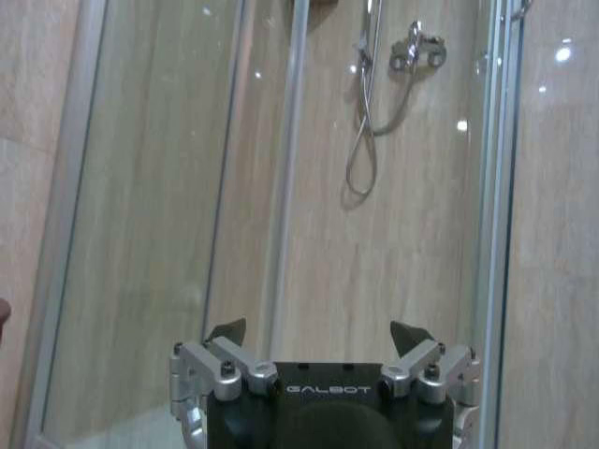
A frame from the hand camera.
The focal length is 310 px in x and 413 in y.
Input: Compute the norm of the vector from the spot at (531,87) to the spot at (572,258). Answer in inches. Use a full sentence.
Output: In the real scene, the spot at (531,87) and the spot at (572,258) are separated by 11.2 inches, point to point.
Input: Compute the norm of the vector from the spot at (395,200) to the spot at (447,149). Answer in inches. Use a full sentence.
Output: In the real scene, the spot at (395,200) and the spot at (447,149) are separated by 6.0 inches, point to point.
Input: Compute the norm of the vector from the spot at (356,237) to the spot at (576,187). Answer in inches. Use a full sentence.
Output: In the real scene, the spot at (356,237) and the spot at (576,187) are separated by 18.2 inches, point to point.
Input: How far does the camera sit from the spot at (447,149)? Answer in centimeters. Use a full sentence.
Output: The spot at (447,149) is at a depth of 73.0 centimeters.
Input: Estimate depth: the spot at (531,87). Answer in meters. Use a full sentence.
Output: The z-distance from the camera to the spot at (531,87) is 0.656 meters.
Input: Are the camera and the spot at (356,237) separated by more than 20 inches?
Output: yes
